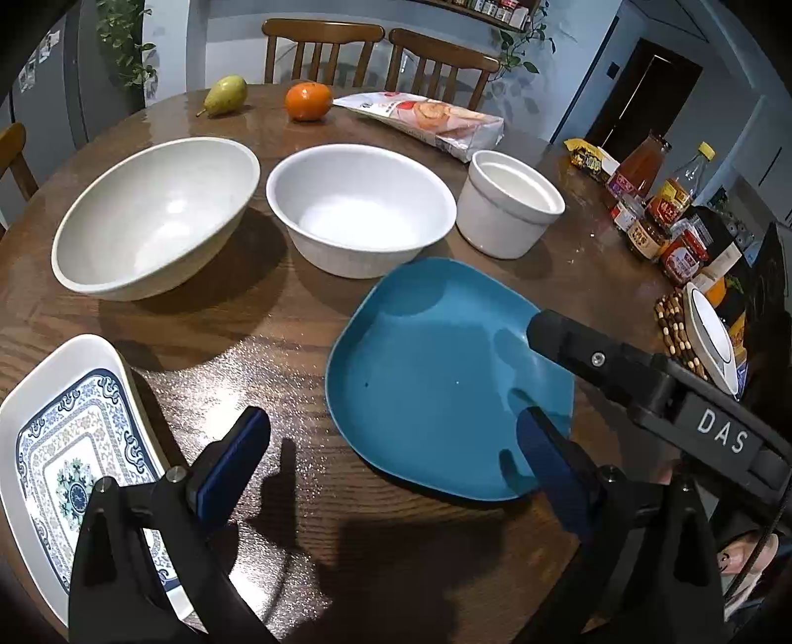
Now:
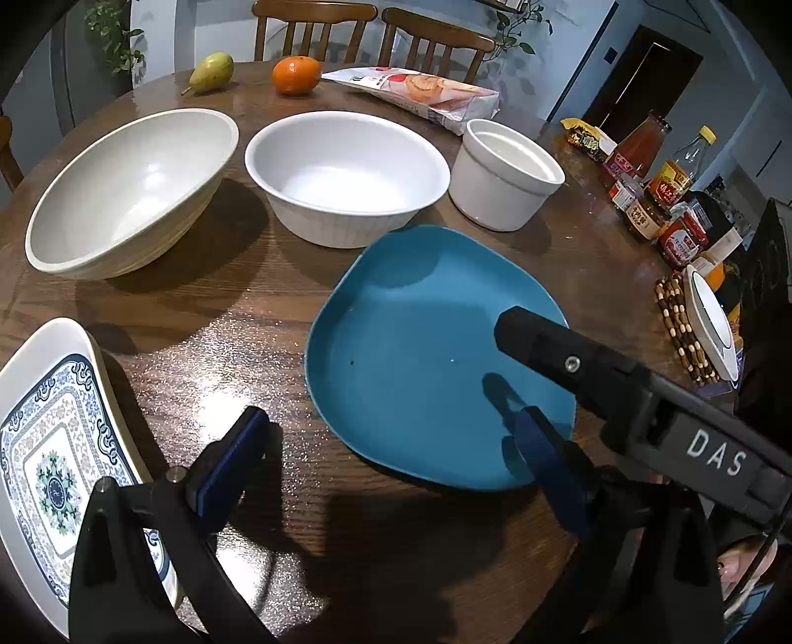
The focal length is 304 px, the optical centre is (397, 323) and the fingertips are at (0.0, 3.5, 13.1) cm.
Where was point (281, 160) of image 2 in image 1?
[300, 193]
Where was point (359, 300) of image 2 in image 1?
[374, 327]
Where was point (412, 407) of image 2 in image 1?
[422, 424]
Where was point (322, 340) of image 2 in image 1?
[341, 363]
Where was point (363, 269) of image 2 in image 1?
[378, 298]
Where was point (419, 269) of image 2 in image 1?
[430, 297]
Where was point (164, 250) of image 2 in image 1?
[189, 276]
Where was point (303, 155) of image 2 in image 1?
[319, 188]
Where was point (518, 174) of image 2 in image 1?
[520, 206]
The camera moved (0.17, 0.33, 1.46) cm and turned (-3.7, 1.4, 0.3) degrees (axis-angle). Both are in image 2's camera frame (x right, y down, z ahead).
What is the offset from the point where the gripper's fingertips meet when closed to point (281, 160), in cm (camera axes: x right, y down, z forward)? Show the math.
In image 1: (300, 193)
Lens distortion: too large to triangulate
Estimated depth ~ 16.4 cm
Right of the camera ~ -7.4 cm
Down from the camera ~ -10.5 cm
From the fingertips = (right, down, depth) - fingertips = (-7.4, -10.5, 16.4) - (0.0, 3.5, 13.1) = (-7.4, -14.0, 3.3) cm
Between the fingers? no
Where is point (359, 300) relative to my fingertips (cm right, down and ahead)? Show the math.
In image 1: (374, 327)
Lens distortion: small
Without the rotation = (374, 327) rotated by (3.7, -1.4, -0.3) degrees = (366, 307)
Parallax in x = 366 - 359 = 7 px, too small to triangulate
Estimated depth ~ 15.0 cm
Right of the camera = (x - centre x) * depth / focal length = (359 - 397) * 15.0 / 304 = -1.9 cm
Down from the camera = (y - centre y) * depth / focal length = (300 - 323) * 15.0 / 304 = -1.1 cm
From the fingertips = (right, down, depth) - fingertips = (-1.9, -1.1, 15.0) - (0.0, 3.5, 13.1) = (-1.9, -4.6, 1.9) cm
Between the fingers? no
